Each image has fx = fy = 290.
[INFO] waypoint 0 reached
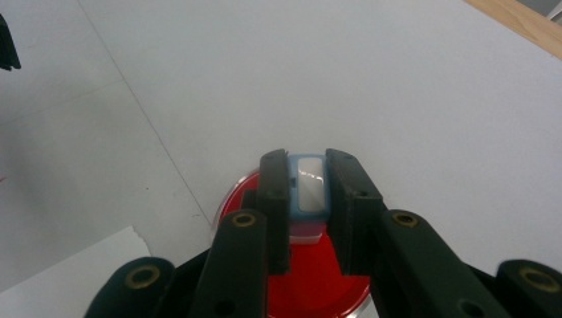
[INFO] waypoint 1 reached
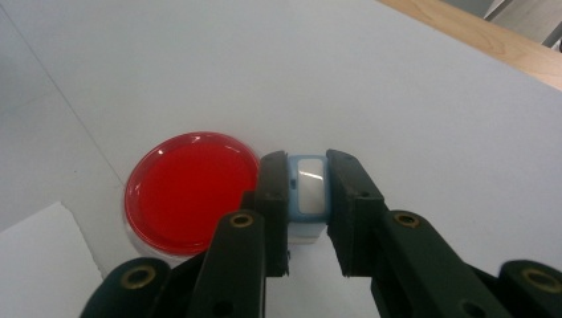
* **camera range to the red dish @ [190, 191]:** 0.158 m
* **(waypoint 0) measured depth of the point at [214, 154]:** 0.165 m
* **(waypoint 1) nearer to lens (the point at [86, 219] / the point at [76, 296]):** the point at [76, 296]
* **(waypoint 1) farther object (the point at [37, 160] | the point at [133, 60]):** the point at [133, 60]
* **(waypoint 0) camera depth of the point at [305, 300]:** 0.119 m
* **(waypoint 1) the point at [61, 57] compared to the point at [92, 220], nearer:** the point at [92, 220]
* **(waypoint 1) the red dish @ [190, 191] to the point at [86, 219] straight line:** 0.062 m
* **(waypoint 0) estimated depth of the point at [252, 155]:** 0.167 m
